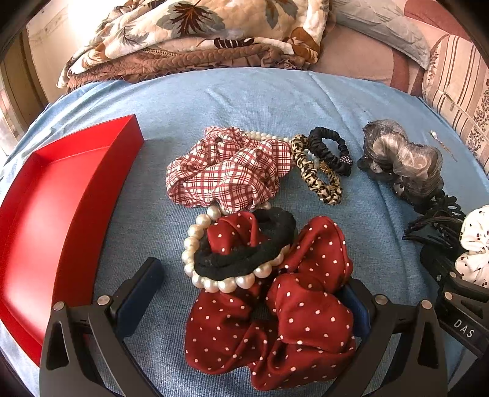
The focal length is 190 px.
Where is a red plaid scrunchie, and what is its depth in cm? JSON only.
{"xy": [231, 168], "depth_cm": 11.0}
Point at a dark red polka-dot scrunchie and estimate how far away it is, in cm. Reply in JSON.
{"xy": [306, 344], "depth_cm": 5.7}
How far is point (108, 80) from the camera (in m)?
0.295
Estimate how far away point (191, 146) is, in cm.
16.7
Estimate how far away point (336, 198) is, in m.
0.125
